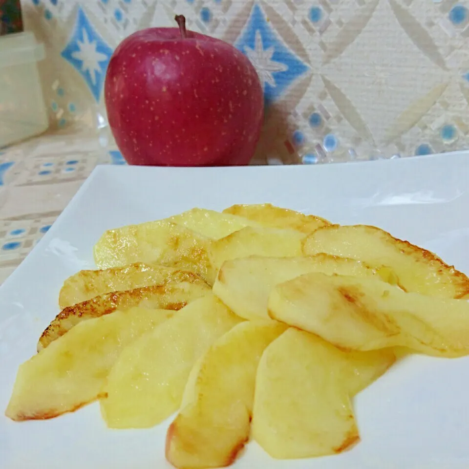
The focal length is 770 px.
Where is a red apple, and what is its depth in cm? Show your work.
Position in the image: (182, 99)
Opposite edges: (107, 72), (260, 127)
Apparent size = √((260 − 107)² + (127 − 72)²) = 163 px
True size ≈ 8.4 cm
Distance from the camera = focal length × true size / apparent size = 770 × 8.4 / 163 = 39.7 cm
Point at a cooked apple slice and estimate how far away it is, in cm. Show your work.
Position in the image: (273, 271)
Opposite edges: (213, 289), (389, 268)
Apparent size = √((389 − 213)² + (289 − 268)²) = 177 px
True size ≈ 6.6 cm
Distance from the camera = focal length × true size / apparent size = 770 × 6.6 / 177 = 28.7 cm
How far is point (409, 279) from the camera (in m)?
0.295
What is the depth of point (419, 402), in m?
0.257
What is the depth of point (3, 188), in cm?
43.9
